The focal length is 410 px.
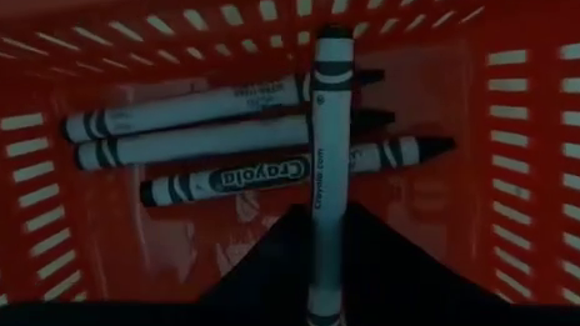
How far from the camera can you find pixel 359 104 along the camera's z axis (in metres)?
0.115

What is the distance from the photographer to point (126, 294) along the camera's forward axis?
12.7cm

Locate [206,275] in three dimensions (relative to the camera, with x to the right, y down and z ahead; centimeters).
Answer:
(-2.6, 3.5, 12.6)

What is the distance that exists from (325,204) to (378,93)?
0.039m

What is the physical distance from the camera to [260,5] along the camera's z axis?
0.234ft

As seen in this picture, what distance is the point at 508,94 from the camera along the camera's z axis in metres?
0.105

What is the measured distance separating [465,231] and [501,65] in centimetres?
5.0

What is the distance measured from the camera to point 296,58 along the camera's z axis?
107mm

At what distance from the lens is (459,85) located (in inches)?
4.51

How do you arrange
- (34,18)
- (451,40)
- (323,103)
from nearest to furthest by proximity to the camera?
(34,18)
(323,103)
(451,40)

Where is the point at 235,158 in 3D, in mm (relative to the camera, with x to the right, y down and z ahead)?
(-16, -1, 117)

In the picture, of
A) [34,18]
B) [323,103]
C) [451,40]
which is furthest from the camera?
[451,40]

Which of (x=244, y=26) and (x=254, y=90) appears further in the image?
(x=254, y=90)

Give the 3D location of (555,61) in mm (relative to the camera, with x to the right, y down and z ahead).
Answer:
(59, -22, 89)

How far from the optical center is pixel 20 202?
0.101 m

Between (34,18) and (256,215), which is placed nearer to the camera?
(34,18)

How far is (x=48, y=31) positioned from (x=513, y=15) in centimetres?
9.8

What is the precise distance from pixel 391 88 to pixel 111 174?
0.085 m

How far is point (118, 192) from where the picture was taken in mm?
120

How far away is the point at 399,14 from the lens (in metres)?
0.086

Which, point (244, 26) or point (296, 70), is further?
point (296, 70)

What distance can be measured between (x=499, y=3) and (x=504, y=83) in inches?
1.04

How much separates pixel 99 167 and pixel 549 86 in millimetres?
117
